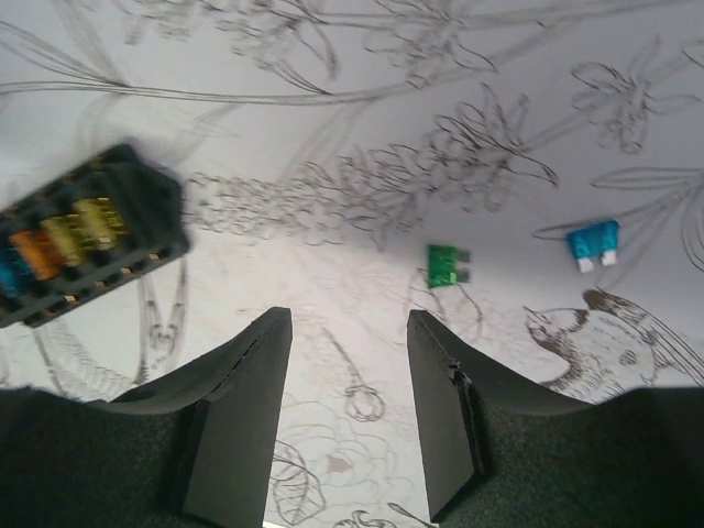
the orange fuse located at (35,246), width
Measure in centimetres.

That'd be about 1.2 cm.

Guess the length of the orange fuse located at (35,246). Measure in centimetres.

around 1.9 cm

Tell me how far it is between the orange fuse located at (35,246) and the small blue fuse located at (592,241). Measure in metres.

0.218 m

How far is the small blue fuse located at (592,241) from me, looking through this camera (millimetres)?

That's 175 mm.

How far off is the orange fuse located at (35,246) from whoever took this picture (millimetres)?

About 162 mm.

